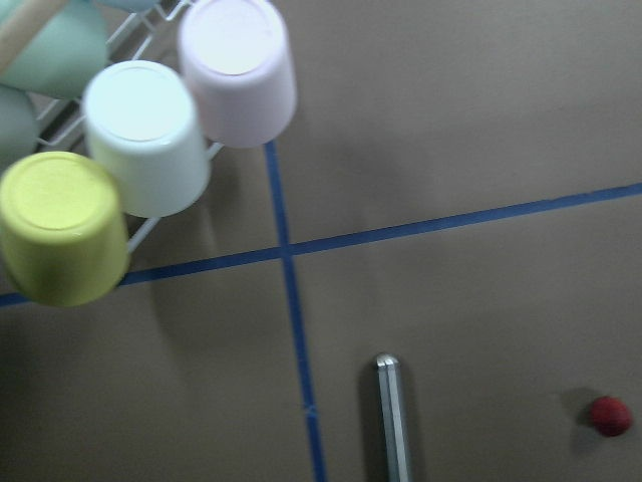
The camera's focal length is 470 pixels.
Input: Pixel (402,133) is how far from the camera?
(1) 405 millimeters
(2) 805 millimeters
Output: (1) 405 millimeters
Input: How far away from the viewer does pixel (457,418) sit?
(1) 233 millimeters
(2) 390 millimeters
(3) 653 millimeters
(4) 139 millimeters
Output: (2) 390 millimeters
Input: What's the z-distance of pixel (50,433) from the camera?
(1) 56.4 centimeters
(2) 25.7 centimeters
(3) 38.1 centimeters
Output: (3) 38.1 centimeters
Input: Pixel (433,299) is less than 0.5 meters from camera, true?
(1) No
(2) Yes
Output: (2) Yes
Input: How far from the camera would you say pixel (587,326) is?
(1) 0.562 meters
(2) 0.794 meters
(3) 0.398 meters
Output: (3) 0.398 meters
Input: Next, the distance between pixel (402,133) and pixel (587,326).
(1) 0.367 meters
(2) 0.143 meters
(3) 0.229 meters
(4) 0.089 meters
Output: (3) 0.229 meters
